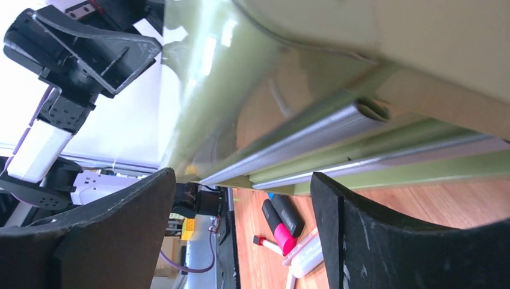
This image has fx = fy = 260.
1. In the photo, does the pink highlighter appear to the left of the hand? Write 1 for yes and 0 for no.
0
